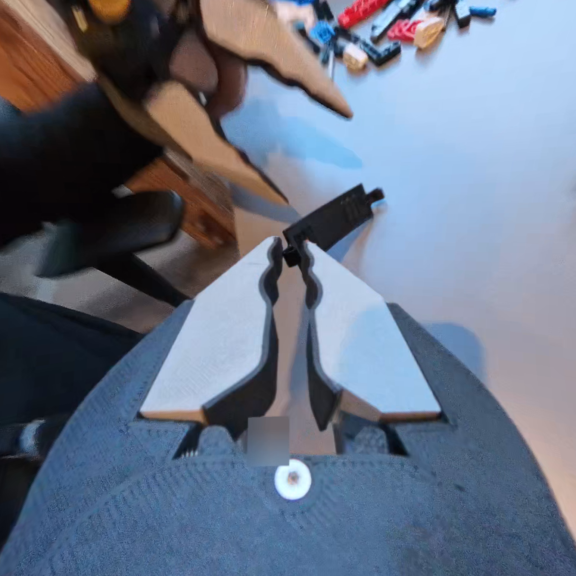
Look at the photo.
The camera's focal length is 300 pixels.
Prompt: Not the pixel distance, the real one: how far is the surface at [483, 83] from the surface at [530, 436]?
Response: 22.4 centimetres

Prompt: Not the pixel distance, the real one: how far is the surface at [569, 75] from the surface at [560, 338]?
Response: 16.9 centimetres

Prompt: Not the pixel distance, the real one: how far is the surface at [144, 159] from the surface at [125, 554]?
Response: 34.2 centimetres

Prompt: What's the camera depth reading for the surface at [56, 62]?
Response: 64.3 centimetres

